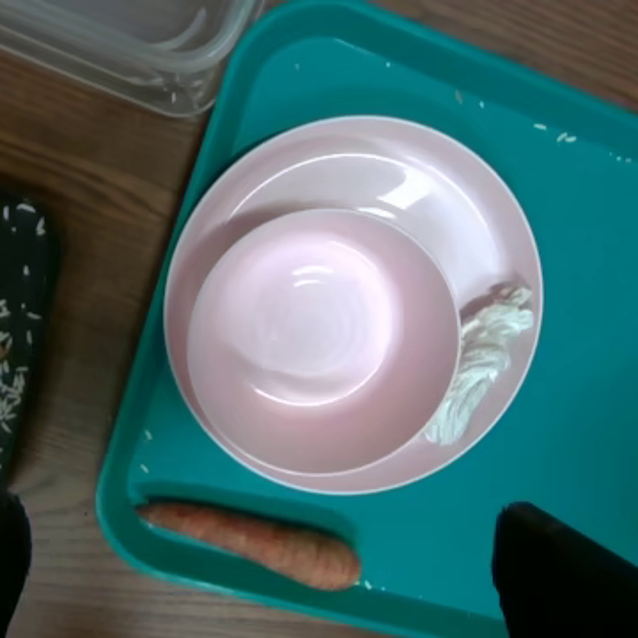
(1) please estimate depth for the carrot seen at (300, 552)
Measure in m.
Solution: 0.303 metres
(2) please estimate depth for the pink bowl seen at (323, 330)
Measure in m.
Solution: 0.291 metres
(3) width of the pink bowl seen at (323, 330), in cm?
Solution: 12.4 centimetres
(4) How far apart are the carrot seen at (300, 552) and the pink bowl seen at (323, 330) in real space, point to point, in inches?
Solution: 4.6 inches
